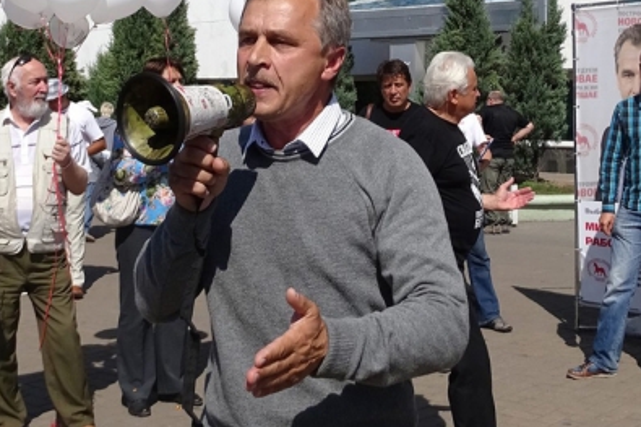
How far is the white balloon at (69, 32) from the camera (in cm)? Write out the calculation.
Opposite edges: (48, 29), (90, 29)
True span ≈ 28.8 cm
Apparent span = 90 - 48 = 42 px
Focal length ≈ 1080 px
Distance from the camera = focal length * true span / apparent span = 1080 * 28.8 / 42 = 740.6 cm
